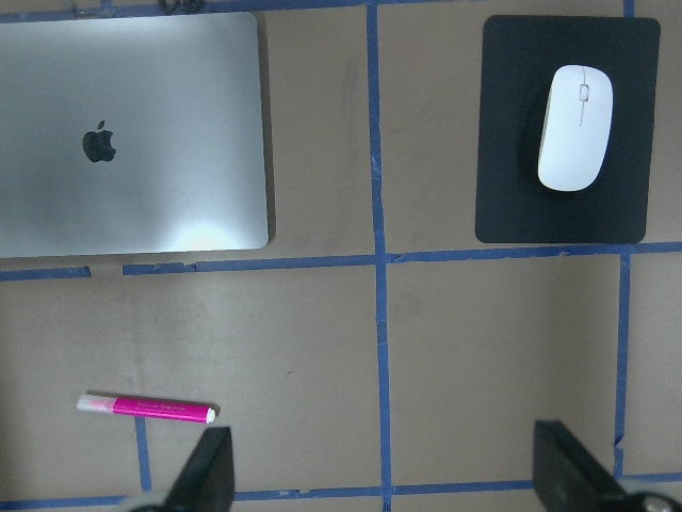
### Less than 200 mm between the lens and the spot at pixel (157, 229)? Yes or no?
No

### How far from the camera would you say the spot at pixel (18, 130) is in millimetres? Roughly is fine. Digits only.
456

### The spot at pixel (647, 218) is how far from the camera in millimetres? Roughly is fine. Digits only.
476

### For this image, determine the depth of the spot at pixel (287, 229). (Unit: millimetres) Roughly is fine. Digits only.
477

